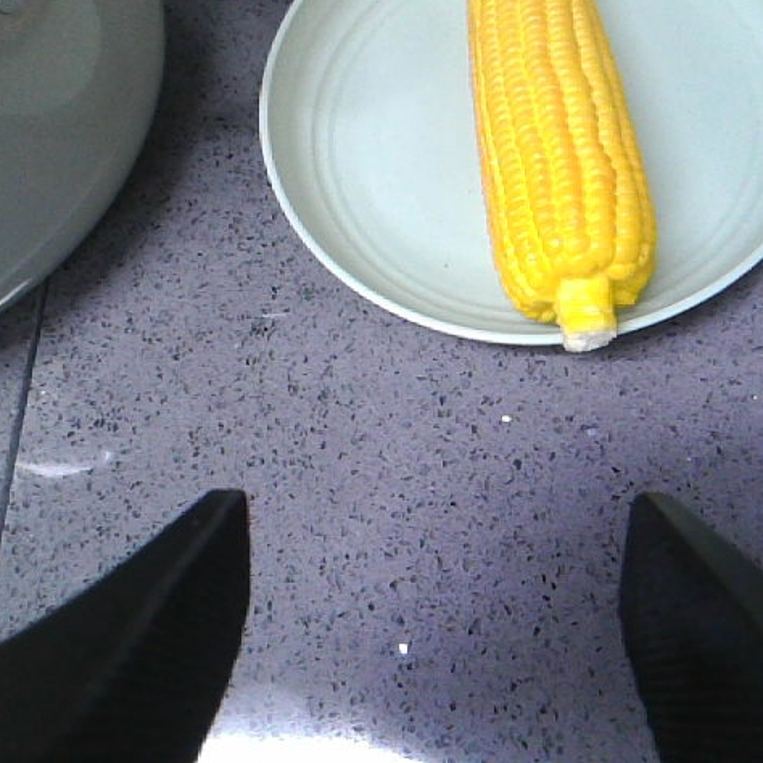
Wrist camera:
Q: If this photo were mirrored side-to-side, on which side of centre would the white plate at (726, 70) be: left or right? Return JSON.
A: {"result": "left"}
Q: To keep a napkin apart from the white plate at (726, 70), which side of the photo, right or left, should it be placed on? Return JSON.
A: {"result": "left"}
